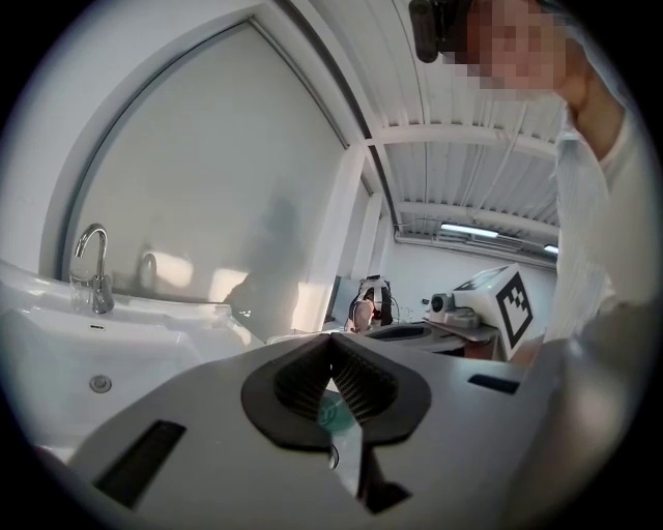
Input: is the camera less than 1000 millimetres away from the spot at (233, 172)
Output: yes
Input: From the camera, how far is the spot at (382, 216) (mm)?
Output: around 2852 millimetres
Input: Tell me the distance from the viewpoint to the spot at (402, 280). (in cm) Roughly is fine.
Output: around 355 centimetres
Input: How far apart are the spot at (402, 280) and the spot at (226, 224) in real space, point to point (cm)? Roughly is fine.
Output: around 372 centimetres
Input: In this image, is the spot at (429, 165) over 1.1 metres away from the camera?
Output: yes
